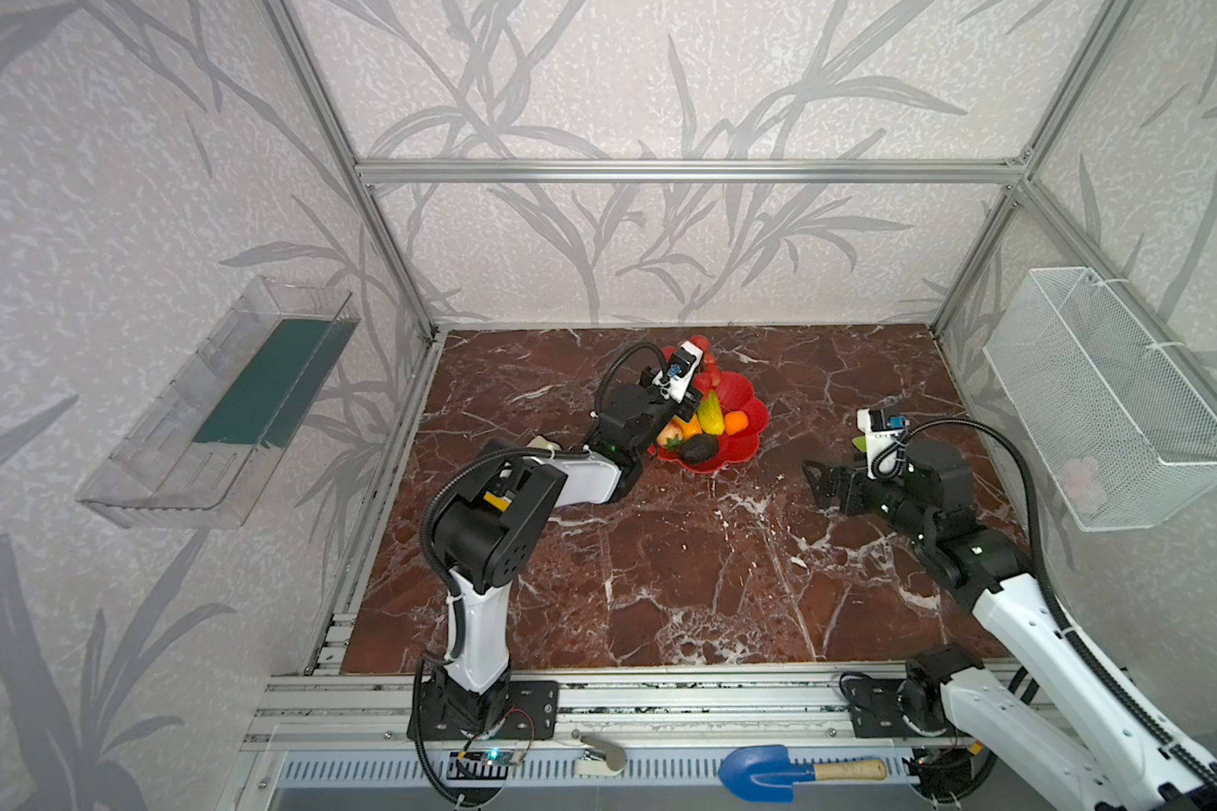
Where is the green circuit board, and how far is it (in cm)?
(494, 763), 72.8 cm
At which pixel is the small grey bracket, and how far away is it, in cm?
(597, 756), 71.7 cm
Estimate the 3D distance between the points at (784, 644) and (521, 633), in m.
0.402
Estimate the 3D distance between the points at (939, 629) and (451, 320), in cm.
114.3
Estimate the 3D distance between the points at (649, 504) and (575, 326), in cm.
48.5
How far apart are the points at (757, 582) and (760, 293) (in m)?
0.632
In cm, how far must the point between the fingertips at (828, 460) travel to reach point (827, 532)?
19.4
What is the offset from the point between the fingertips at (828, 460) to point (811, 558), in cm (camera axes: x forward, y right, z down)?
9.4, 0.1, 17.9
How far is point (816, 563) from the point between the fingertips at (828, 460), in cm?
20.9
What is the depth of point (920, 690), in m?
0.660
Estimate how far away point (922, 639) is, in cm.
81.9
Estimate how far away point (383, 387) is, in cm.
111.3
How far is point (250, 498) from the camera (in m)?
0.602
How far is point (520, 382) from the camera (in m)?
1.139
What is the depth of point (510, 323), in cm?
127.1
